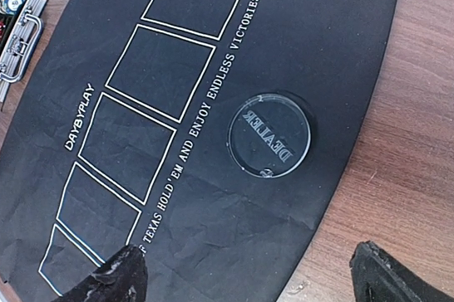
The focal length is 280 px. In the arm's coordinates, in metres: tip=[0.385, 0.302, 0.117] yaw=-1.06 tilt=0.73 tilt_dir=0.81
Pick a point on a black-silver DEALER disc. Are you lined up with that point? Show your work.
Black-silver DEALER disc: at (268, 138)
Where the gripper would land, going straight down: (284, 227)
Offset right in the picture ≈ -0.009 m
Offset up in the picture ≈ 0.064 m
Picture right, in the arm's axes = (cos(yaw), sin(yaw)) = (cos(-1.06), sin(-1.06)) = (0.489, -0.872)
Picture up, in the arm's axes = (-sin(yaw), cos(yaw)) = (0.872, 0.489)
Move = offset right × picture right + offset up × picture up = -0.009 × (0.489, -0.872) + 0.064 × (0.872, 0.489) = (0.051, 0.039) m
Goal = tip + move = (0.385, 0.302) + (0.051, 0.039) = (0.436, 0.341) m
Distance to move = √(0.051² + 0.039²) = 0.064 m
Lined up (within 0.02 m)? 0.064 ≥ 0.02, so no
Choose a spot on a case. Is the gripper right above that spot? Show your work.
Case: at (1, 63)
Where the gripper would land, going straight down: (284, 227)
Offset right in the picture ≈ -0.382 m
Offset up in the picture ≈ 0.184 m
Picture right, in the arm's axes = (cos(yaw), sin(yaw)) = (cos(-1.06), sin(-1.06)) = (0.489, -0.872)
Picture up, in the arm's axes = (-sin(yaw), cos(yaw)) = (0.872, 0.489)
Move = offset right × picture right + offset up × picture up = -0.382 × (0.489, -0.872) + 0.184 × (0.872, 0.489) = (-0.026, 0.423) m
Goal = tip + move = (0.385, 0.302) + (-0.026, 0.423) = (0.359, 0.725) m
Distance to move = √((-0.026)² + 0.423²) = 0.424 m
Lined up (within 0.02 m)? 0.424 ≥ 0.02, so no
